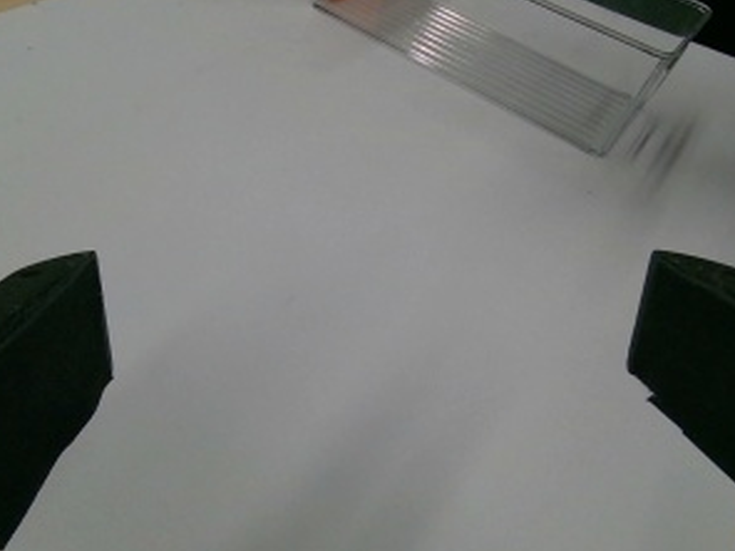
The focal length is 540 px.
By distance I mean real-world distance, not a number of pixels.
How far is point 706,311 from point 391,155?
0.257m

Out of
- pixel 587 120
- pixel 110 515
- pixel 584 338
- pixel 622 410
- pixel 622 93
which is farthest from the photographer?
pixel 622 93

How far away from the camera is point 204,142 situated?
11.73 inches

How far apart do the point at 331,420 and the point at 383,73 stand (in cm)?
26.3

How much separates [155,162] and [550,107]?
27.1 centimetres

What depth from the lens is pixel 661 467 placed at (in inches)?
8.96

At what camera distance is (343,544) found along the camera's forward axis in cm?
18.4

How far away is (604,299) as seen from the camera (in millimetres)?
282

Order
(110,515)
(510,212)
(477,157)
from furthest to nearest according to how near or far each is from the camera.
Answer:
(477,157) > (510,212) > (110,515)

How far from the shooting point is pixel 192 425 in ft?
0.649

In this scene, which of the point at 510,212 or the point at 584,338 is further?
the point at 510,212

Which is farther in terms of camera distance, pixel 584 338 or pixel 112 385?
pixel 584 338

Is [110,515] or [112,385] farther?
[112,385]

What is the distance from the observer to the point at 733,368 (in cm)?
7.7

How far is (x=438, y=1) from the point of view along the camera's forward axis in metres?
0.467

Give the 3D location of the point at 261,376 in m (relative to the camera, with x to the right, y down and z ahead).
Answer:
(-0.043, 0.041, 0.216)

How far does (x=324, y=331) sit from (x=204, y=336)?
5.1cm

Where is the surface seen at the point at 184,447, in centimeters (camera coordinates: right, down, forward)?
(-6.7, 6.3, 19.2)

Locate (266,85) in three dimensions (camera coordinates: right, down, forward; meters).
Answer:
(-0.066, -0.124, 0.345)

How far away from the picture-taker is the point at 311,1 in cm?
42.8

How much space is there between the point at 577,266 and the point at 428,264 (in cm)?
8.3

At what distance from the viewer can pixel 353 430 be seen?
0.210 m

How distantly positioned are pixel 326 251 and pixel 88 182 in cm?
12.7
